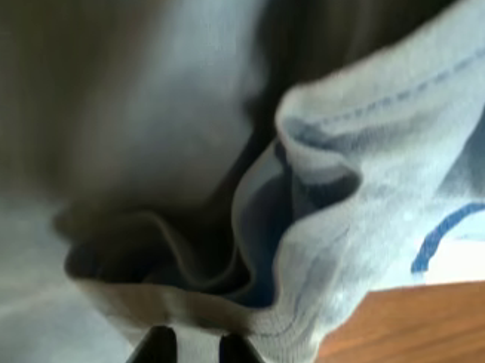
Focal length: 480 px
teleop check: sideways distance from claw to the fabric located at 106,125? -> 1.8 centimeters left to line up with the fabric located at 106,125.
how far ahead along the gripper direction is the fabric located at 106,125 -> The fabric located at 106,125 is 1.9 centimeters ahead.
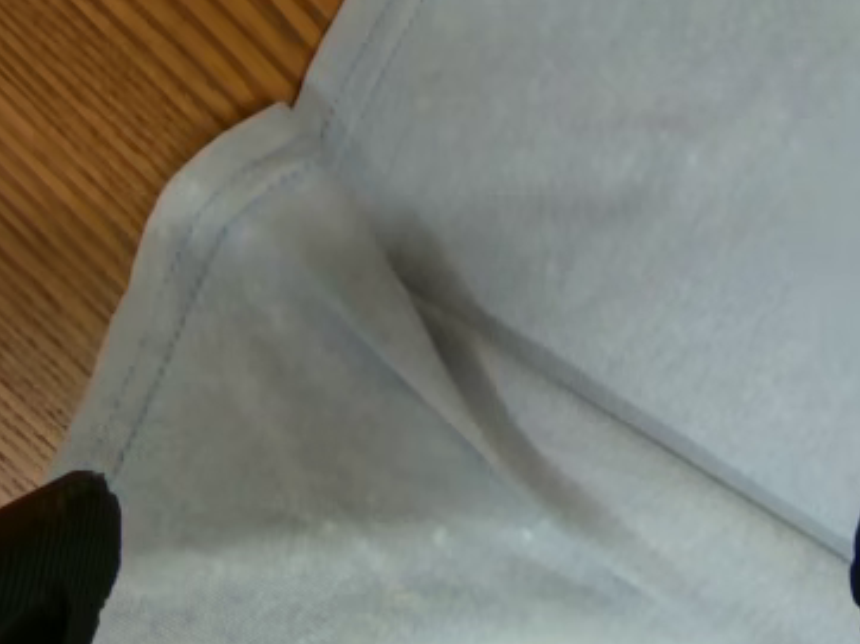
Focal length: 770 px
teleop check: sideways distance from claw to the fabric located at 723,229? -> 5.8 centimeters right to line up with the fabric located at 723,229.
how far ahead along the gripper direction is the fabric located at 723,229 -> The fabric located at 723,229 is 10.3 centimeters ahead.
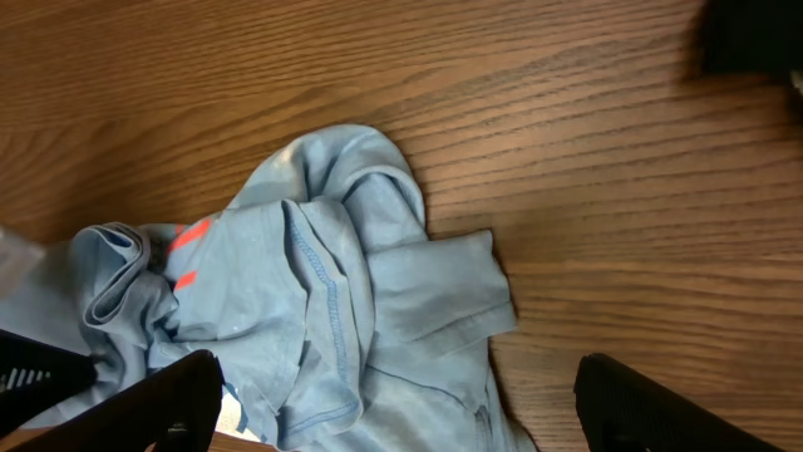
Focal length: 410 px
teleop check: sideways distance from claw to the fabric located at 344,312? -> 3.1 centimeters left to line up with the fabric located at 344,312.
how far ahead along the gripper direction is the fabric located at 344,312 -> The fabric located at 344,312 is 12.1 centimeters ahead.
